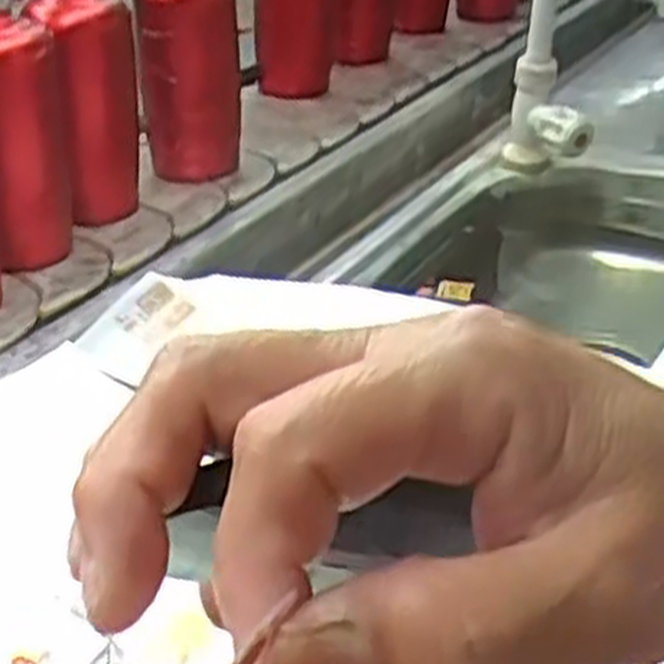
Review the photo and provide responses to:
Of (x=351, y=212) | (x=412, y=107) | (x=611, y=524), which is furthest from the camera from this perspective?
(x=412, y=107)

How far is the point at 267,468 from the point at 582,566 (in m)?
0.051

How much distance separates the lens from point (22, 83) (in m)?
0.781

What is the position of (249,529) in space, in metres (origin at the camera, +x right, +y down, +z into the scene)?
(-0.013, 0.030, 0.171)

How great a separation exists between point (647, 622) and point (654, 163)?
975mm

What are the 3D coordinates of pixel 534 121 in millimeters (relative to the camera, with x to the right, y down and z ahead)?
(189, -196, 1087)

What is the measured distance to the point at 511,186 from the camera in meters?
1.074

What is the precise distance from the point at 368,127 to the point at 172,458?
102.4cm

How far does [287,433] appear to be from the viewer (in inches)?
6.74

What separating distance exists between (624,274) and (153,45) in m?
0.439

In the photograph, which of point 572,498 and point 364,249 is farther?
point 364,249

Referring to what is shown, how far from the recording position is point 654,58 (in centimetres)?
161.3

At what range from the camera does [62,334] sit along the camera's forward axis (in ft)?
2.324

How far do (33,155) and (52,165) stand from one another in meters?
0.021

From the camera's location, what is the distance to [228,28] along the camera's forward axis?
92.4 cm

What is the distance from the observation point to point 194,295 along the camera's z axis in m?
0.781

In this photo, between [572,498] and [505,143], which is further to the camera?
[505,143]

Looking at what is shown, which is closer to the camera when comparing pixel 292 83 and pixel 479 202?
pixel 479 202

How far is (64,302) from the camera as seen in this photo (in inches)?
30.42

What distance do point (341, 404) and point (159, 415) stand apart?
35 mm

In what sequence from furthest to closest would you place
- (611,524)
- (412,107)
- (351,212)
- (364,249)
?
1. (412,107)
2. (351,212)
3. (364,249)
4. (611,524)

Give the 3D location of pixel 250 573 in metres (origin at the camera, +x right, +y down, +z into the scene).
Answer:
(-0.012, 0.037, 0.169)

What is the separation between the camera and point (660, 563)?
0.178m
